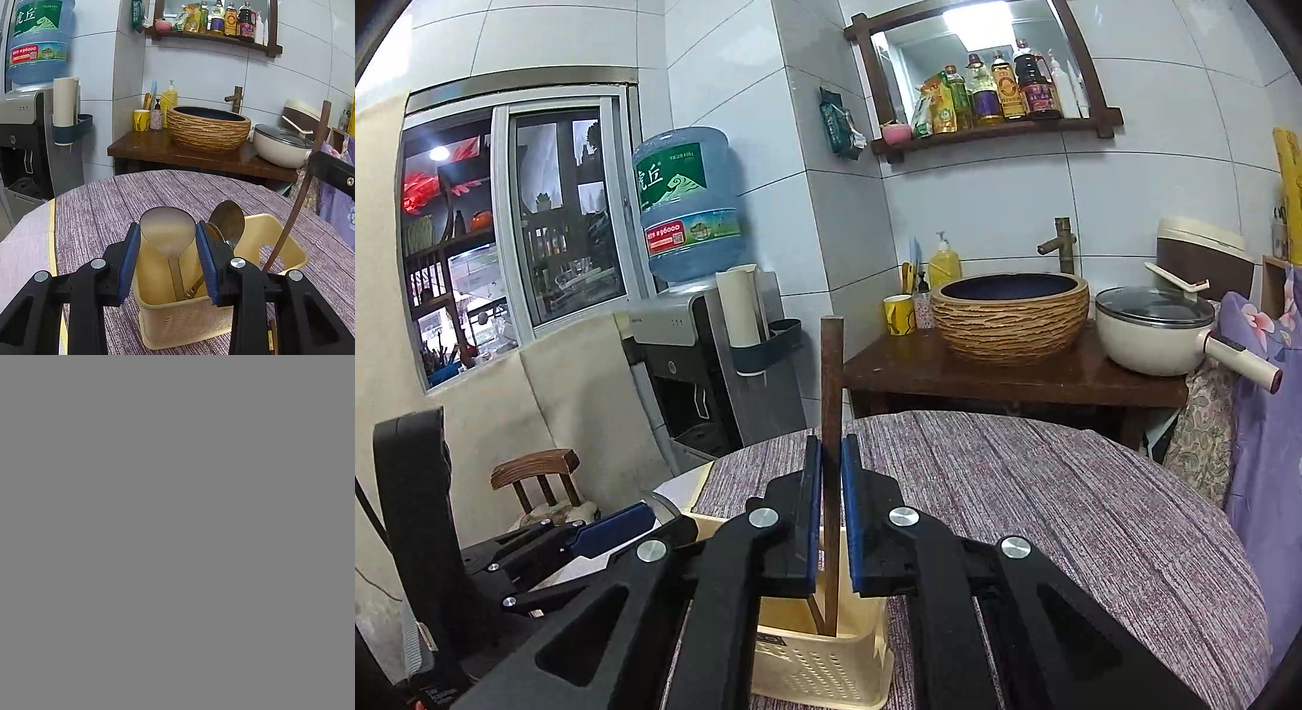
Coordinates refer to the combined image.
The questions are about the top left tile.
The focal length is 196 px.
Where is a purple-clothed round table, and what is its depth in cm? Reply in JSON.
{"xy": [109, 204], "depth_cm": 41.9}
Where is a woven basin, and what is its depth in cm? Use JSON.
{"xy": [209, 131], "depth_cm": 70.0}
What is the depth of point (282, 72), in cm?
88.2
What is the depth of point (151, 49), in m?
0.955
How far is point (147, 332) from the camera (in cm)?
13.2
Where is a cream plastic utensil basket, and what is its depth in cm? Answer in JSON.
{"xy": [183, 322], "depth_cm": 12.0}
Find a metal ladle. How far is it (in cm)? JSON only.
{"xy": [167, 226], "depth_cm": 12.0}
